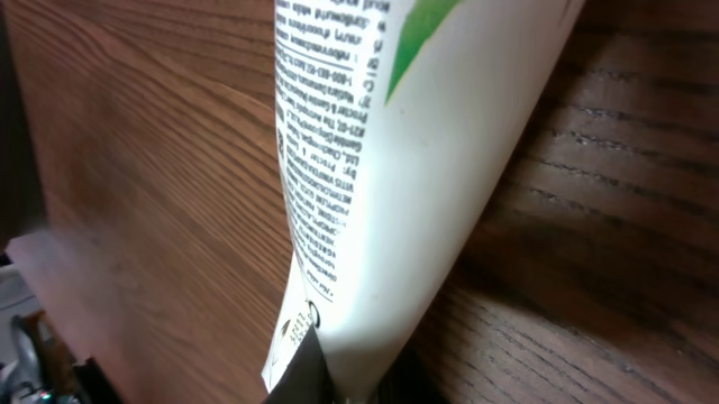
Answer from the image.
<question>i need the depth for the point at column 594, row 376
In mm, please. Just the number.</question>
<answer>89</answer>
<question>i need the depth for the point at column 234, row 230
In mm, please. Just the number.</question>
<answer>164</answer>
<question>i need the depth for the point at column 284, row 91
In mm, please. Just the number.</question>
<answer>68</answer>
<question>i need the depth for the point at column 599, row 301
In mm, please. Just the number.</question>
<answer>84</answer>
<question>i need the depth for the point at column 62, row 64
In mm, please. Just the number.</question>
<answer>233</answer>
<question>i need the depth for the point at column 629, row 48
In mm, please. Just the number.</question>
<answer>70</answer>
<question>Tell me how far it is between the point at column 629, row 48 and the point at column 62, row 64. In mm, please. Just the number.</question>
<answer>298</answer>
